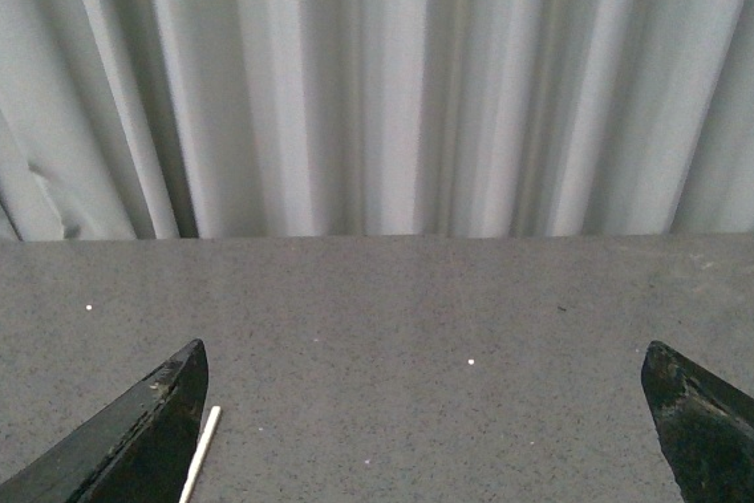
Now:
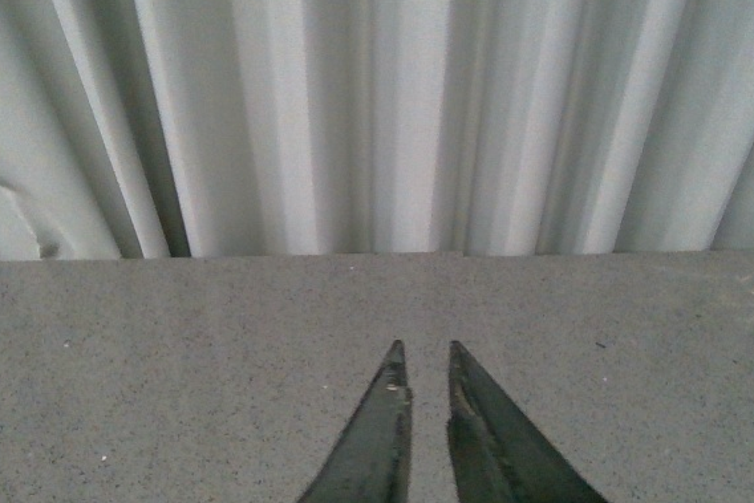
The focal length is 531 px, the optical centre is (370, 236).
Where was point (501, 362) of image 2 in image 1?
[471, 322]
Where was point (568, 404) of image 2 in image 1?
[528, 354]
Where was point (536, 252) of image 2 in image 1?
[512, 235]
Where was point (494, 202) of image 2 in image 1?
[472, 189]
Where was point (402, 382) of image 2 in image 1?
on the gripper
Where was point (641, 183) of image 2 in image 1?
[605, 172]
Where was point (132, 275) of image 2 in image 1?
[146, 252]
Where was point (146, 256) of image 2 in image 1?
[159, 237]
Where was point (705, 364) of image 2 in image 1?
[653, 324]
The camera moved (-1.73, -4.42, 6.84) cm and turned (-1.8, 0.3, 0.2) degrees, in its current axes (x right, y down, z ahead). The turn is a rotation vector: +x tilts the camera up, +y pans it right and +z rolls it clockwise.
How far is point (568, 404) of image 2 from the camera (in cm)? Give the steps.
Same point in image 1: (528, 354)
Lens distortion: small
With the camera's turn undone = (528, 354) rotated by (1.8, -0.3, -0.2) degrees = (524, 336)
Disparity in y = 336 - 404 = -68 px
Pixels from centre = 336 - 236 = 100 px
Depth = (focal length · move down - pixels from centre · move ahead) / disparity = (531 · (-4.42) - 100 · 6.84) / (-68) = (-2347.02 - 684) / (-68) = -3031.02 / (-68) = 44.6 cm
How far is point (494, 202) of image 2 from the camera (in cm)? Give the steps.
Same point in image 1: (472, 189)
Lens distortion: small
With the camera's turn undone = (472, 189) rotated by (1.8, -0.3, -0.2) degrees = (469, 172)
Disparity in y = 172 - 202 = -30 px
Pixels from centre = 172 - 236 = -64 px
Depth = (focal length · move down - pixels from centre · move ahead) / disparity = (531 · (-4.42) - (-64) · 6.84) / (-30) = (-2347.02 - (-437.76)) / (-30) = -1909.26 / (-30) = 63.6 cm
